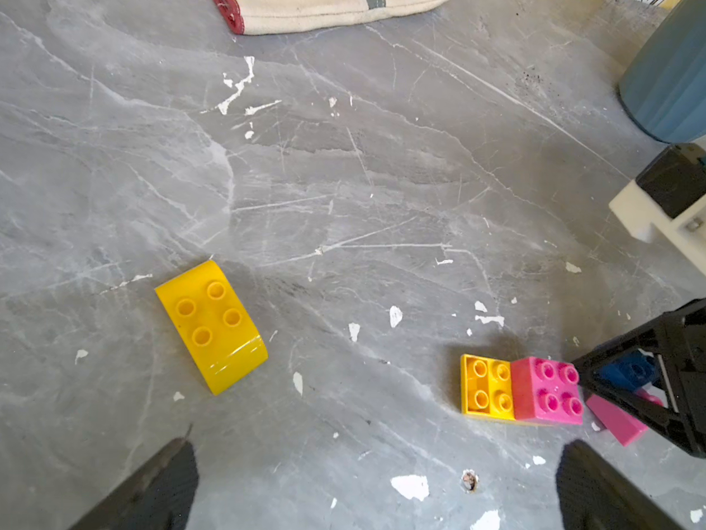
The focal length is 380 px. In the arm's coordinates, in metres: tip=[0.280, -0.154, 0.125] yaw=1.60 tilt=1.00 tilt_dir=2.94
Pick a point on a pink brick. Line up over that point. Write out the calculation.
Pink brick: at (541, 380)
Spot straight below the gripper: (298, 461)
Offset right in the image ≈ 0.127 m
Offset up in the image ≈ 0.036 m
Image right, in the arm's axes = (cos(yaw), sin(yaw)) = (cos(1.60), sin(1.60)) = (-0.029, 1.000)
Image up, in the arm's axes = (-sin(yaw), cos(yaw)) = (-1.000, -0.029)
Move = offset right × image right + offset up × image up = 0.127 × (-0.029, 1.000) + 0.036 × (-1.000, -0.029) = (-0.040, 0.126) m
Goal = tip + move = (0.280, -0.154) + (-0.040, 0.126) = (0.240, -0.028) m
Distance to move = √((-0.040)² + 0.126²) = 0.132 m
Lined up before moving (within 0.02 m)? 0.132 ≥ 0.02, so no
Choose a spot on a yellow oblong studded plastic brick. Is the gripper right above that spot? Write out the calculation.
Yellow oblong studded plastic brick: at (217, 329)
Spot straight below the gripper: (298, 461)
Offset right in the image ≈ -0.048 m
Offset up in the image ≈ 0.054 m
Image right, in the arm's axes = (cos(yaw), sin(yaw)) = (cos(1.60), sin(1.60)) = (-0.029, 1.000)
Image up, in the arm's axes = (-sin(yaw), cos(yaw)) = (-1.000, -0.029)
Move = offset right × image right + offset up × image up = -0.048 × (-0.029, 1.000) + 0.054 × (-1.000, -0.029) = (-0.053, -0.050) m
Goal = tip + move = (0.280, -0.154) + (-0.053, -0.050) = (0.227, -0.204) m
Distance to move = √((-0.053)² + (-0.050)²) = 0.073 m
Lined up (within 0.02 m)? 0.073 ≥ 0.02, so no
